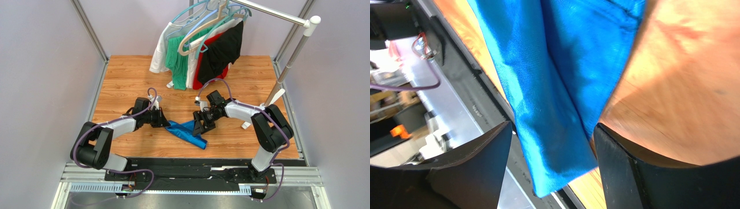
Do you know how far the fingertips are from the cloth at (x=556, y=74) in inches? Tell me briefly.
Approximately 1.8 inches.
